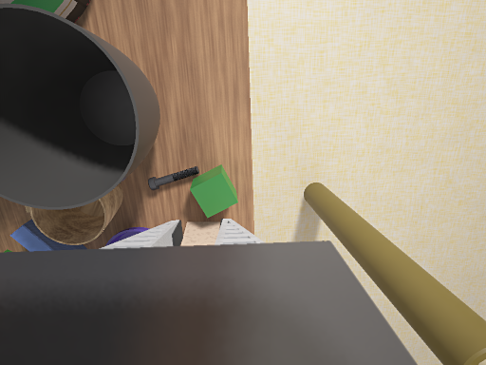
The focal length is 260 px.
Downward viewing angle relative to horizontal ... 72 deg
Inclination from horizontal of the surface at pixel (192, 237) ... 90 deg
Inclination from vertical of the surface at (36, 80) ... 10 deg
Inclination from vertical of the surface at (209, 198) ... 90 deg
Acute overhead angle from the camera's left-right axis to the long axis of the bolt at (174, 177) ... 17 deg
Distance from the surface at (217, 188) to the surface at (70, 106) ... 13.9 centimetres
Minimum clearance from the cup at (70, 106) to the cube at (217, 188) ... 4.6 centimetres
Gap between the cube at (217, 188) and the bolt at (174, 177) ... 0.3 centimetres
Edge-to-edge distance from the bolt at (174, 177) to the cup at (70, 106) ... 2.9 centimetres
